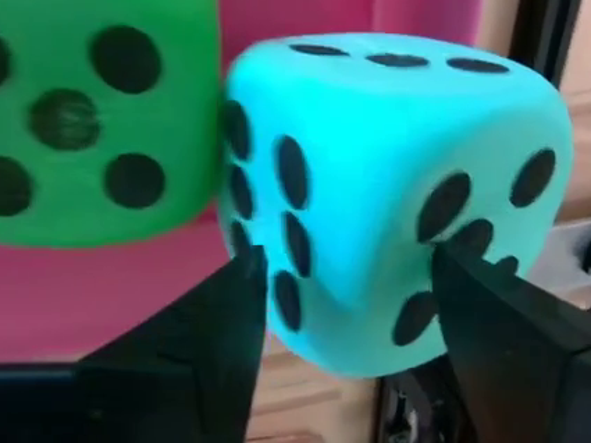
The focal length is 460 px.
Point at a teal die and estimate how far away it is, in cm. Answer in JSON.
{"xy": [399, 133], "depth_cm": 9.1}
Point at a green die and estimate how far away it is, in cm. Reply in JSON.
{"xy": [47, 41], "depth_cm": 10.7}
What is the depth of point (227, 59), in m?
0.195
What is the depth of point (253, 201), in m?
0.127
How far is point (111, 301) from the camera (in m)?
0.233
